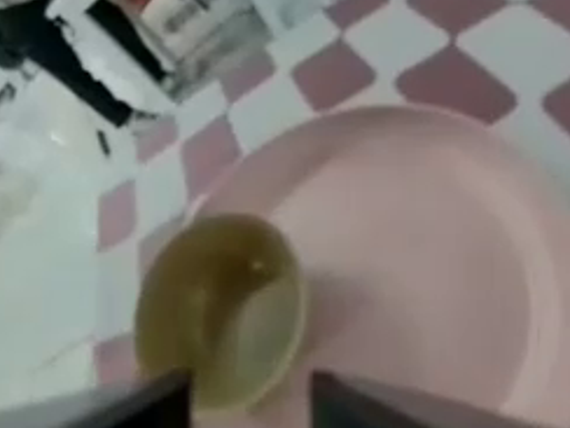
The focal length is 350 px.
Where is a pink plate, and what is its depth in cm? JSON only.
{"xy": [449, 267], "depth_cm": 17.7}
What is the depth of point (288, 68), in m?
0.336
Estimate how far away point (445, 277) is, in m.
0.177
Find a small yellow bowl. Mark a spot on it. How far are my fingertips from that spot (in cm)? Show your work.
Where the fingertips would meet: at (228, 368), depth ≈ 10.7 cm
Small yellow bowl: at (220, 312), depth ≈ 23.5 cm
Forward = object depth − fingertip depth = 23.5 − 10.7 = 12.8 cm
Right of the fingertips ≈ -1.3 cm
Down from the fingertips ≈ 2.2 cm
Straight-line distance = √(forward² + right² + down²) = √(12.8² + (-1.3)² + 2.2²) = 13.1 cm
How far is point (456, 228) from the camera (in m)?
0.183
